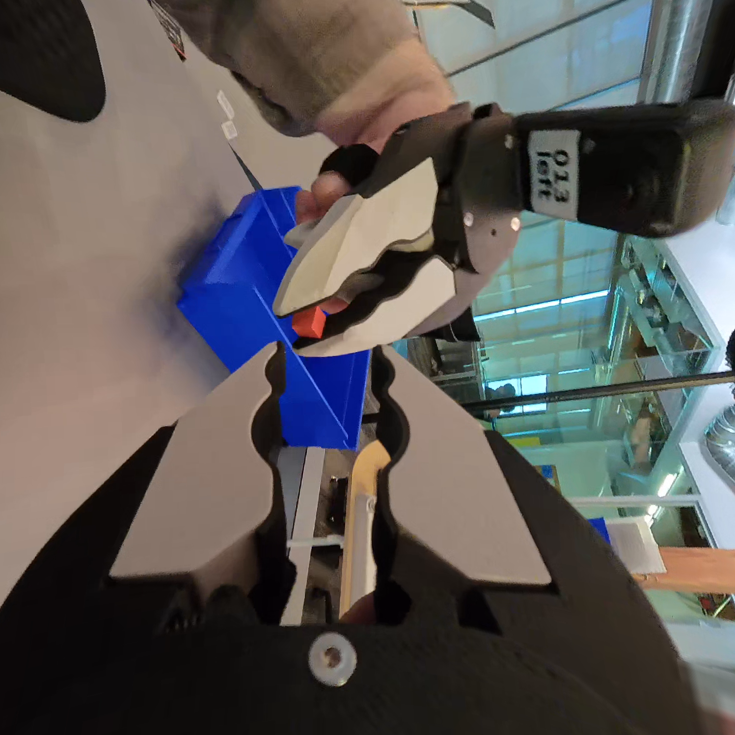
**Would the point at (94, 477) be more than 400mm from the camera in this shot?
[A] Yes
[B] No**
[B] No

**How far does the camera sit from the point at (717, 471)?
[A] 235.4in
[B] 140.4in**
[B] 140.4in

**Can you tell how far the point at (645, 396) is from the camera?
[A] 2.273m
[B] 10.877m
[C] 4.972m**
[C] 4.972m

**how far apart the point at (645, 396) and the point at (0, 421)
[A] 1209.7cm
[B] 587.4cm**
[B] 587.4cm

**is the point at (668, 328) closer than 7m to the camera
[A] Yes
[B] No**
[A] Yes

